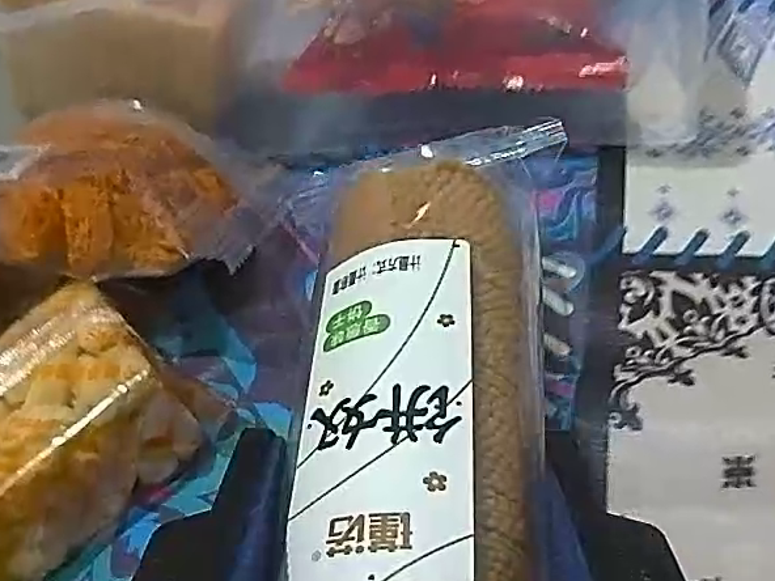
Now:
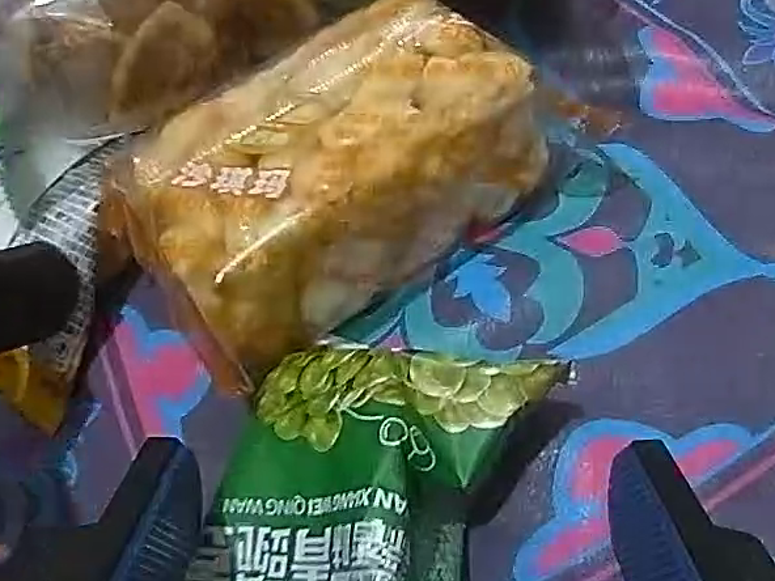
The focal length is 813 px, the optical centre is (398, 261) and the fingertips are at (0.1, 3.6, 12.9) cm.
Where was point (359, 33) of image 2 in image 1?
[38, 328]
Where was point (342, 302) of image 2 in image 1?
[41, 562]
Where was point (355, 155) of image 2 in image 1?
[13, 457]
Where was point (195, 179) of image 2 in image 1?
out of view
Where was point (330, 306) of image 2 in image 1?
[33, 565]
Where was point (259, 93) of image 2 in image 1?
out of view
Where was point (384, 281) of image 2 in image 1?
[71, 543]
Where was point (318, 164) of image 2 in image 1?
out of view
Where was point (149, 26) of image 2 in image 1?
out of view
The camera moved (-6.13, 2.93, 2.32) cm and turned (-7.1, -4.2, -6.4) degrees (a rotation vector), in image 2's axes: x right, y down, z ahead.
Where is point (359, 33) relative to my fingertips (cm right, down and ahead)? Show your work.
Same point in image 1: (38, 328)
Lens distortion: too large to triangulate
Estimated depth ≈ 15.1 cm
Right of the camera ≈ -0.8 cm
Down from the camera ≈ -4.4 cm
Offset = (right, down, depth) - fingertips = (-0.8, -4.4, 15.1) - (0.1, 3.6, 12.9) = (-0.9, -8.0, 2.2) cm
Is that point where the fingertips would close? no
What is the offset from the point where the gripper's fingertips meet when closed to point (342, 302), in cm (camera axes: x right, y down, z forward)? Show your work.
Same point in image 1: (41, 562)
Lens distortion: too large to triangulate
Estimated depth ≈ 14.0 cm
Right of the camera = (x - centre x) · depth / focal length = (342 - 398) · 14.0 / 813 = -1.0 cm
Down from the camera = (y - centre y) · depth / focal length = (302 - 261) · 14.0 / 813 = 0.7 cm
Offset = (right, down, depth) - fingertips = (-1.0, 0.7, 14.0) - (0.1, 3.6, 12.9) = (-1.1, -2.9, 1.1) cm
Is that point where the fingertips would close? no
